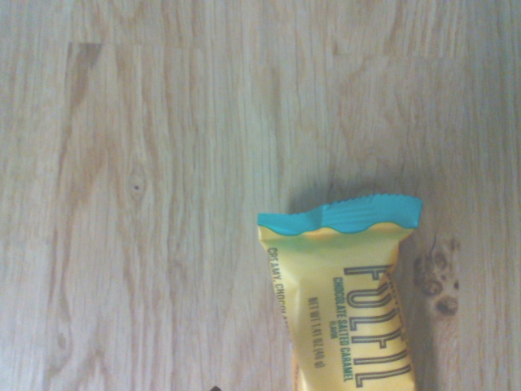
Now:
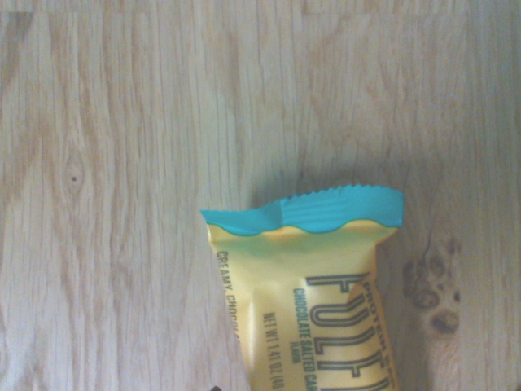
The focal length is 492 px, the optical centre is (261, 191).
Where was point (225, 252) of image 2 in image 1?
[275, 249]
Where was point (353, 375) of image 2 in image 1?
[381, 347]
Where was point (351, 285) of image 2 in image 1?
[380, 274]
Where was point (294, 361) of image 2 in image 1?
[332, 336]
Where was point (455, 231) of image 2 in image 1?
[456, 233]
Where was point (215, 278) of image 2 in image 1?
[258, 271]
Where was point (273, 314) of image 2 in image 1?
[316, 299]
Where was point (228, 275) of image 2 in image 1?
[277, 267]
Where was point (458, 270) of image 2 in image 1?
[458, 265]
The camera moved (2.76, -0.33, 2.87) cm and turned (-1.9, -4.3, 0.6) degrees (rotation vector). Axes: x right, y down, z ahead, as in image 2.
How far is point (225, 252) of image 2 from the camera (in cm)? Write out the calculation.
In image 1: (275, 249)
Lens distortion: small
With the camera's turn undone = (275, 249) rotated by (1.9, 4.3, -0.6) degrees = (313, 232)
Disparity in x = 313 - 225 = 88 px
Pixels from centre = 313 - 261 = 52 px
Depth = (focal length · move right - pixels from centre · move ahead) / disparity = (492 · 2.76 - 52 · 2.87) / 88 = (1357.92 - 149.24) / 88 = 1208.68 / 88 = 13.7 cm
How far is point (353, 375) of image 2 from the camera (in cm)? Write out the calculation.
In image 1: (381, 347)
Lens distortion: small
With the camera's turn undone = (381, 347) rotated by (1.9, 4.3, -0.6) degrees = (421, 331)
Disparity in x = 421 - 353 = 68 px
Pixels from centre = 421 - 261 = 160 px
Depth = (focal length · move right - pixels from centre · move ahead) / disparity = (492 · 2.76 - 160 · 2.87) / 68 = (1357.92 - 459.2) / 68 = 898.72 / 68 = 13.2 cm
